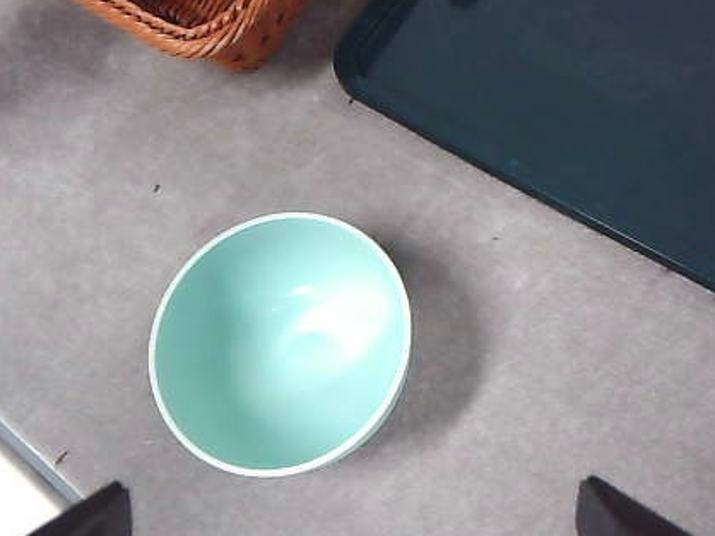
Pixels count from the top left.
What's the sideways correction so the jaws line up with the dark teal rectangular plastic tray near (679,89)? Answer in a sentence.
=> The horizontal offset in the image from the tool tip to the dark teal rectangular plastic tray near (679,89) is 15.8 cm to the right.
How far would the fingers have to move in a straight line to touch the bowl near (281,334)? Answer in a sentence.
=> Distance from the claw tips to the bowl near (281,334) is estimated at 27.0 cm.
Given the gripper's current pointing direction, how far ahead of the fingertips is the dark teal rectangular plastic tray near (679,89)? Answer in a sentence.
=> Projected onto the approach axis, the distance from the fingertips to the dark teal rectangular plastic tray near (679,89) comes to 28.8 cm.
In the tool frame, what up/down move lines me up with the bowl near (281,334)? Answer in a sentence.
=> The up/down move of the end effector in its own frame that lines it up with the bowl near (281,334) is 7.6 cm down.
